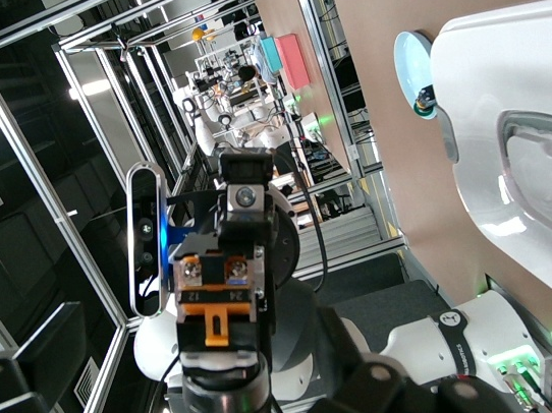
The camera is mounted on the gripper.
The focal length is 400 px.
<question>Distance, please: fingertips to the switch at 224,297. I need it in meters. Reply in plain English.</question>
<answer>The switch at 224,297 lies roughly 0.018 m from the fingertips.</answer>
